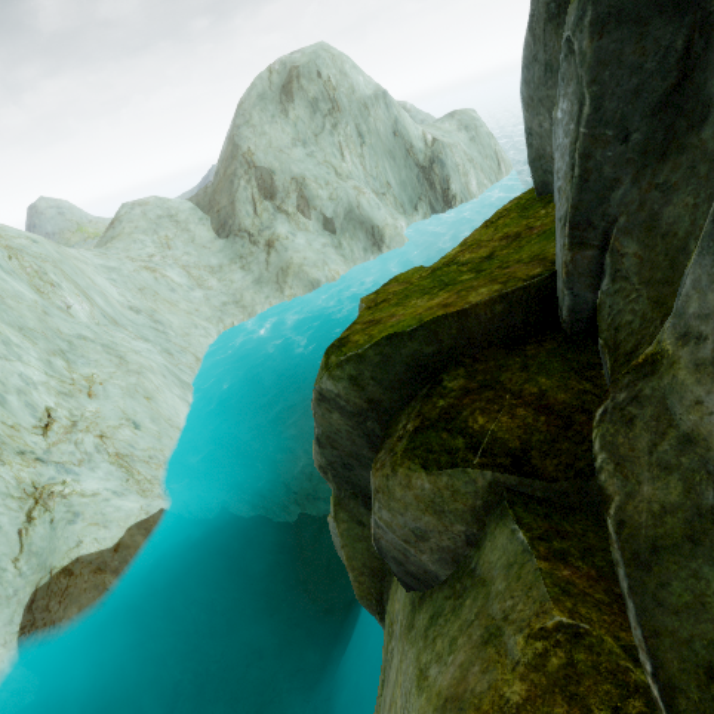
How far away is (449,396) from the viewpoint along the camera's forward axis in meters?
5.47

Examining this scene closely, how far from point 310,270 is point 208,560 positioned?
19833 millimetres

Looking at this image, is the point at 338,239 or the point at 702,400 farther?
the point at 338,239

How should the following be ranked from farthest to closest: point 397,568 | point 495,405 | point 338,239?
point 338,239, point 397,568, point 495,405

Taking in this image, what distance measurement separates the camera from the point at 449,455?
15.8 ft

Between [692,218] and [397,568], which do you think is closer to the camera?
[692,218]

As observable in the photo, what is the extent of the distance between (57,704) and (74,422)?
327 inches

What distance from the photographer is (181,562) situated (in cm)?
1360

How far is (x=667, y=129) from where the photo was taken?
3991 millimetres

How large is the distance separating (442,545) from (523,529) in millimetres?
1166

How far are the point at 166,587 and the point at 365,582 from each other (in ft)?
25.0

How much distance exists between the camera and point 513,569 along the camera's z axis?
3.68 meters

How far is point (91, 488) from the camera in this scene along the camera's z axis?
45.3ft

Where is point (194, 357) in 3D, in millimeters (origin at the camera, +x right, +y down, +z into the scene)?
(-8444, 81, 24027)

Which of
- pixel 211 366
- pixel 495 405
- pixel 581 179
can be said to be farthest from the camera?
pixel 211 366

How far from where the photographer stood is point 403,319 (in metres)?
6.21

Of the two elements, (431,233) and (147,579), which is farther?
(431,233)

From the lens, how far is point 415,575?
522 centimetres

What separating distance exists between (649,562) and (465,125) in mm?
45676

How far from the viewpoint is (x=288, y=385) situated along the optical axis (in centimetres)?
2706

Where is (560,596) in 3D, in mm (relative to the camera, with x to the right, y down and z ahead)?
(1352, 1607, 3168)

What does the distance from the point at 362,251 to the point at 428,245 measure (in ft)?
25.1

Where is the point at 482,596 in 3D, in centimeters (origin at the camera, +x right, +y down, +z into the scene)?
(105, 203, 396)
